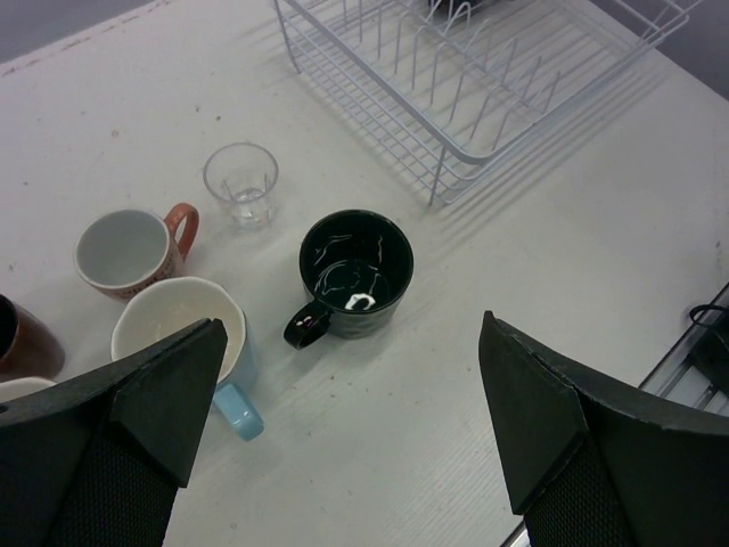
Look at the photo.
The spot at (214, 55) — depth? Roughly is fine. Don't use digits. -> Fifty-two centimetres.
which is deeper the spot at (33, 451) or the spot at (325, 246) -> The spot at (325, 246).
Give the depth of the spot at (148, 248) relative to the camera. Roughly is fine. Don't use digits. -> Thirty-five centimetres.
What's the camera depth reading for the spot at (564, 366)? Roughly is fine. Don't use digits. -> Ten centimetres.
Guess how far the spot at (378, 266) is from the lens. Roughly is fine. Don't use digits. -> Forty-one centimetres.
